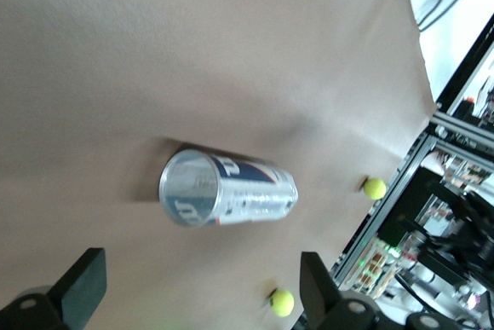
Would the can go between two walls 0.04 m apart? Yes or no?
No
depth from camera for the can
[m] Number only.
0.360
